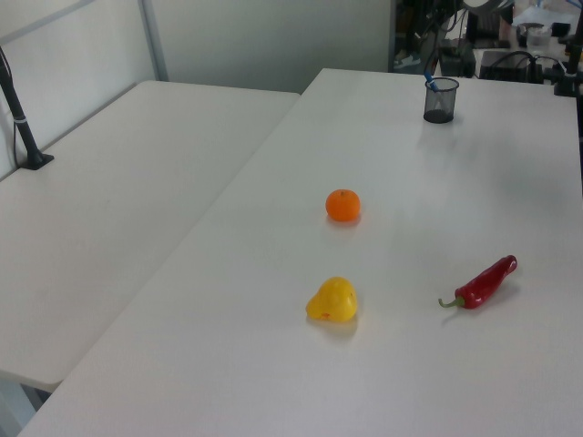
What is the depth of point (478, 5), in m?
1.06
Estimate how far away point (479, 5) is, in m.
1.06
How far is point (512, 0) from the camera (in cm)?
107.6
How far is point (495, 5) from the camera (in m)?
1.05
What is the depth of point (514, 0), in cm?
108.2
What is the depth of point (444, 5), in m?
1.24
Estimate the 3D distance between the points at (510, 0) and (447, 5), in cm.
18.9
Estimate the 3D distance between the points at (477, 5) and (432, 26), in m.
0.24
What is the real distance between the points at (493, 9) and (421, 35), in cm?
25.4
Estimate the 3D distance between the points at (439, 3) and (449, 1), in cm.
2.6
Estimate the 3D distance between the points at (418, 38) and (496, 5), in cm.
29.7
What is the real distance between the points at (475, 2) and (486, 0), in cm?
2.3
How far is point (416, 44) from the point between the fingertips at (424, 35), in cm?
4.1
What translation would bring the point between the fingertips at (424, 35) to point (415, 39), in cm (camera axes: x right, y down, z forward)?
-2.8, 2.1, -3.6
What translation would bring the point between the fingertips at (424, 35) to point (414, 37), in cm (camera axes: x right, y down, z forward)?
-3.1, 1.7, -3.7
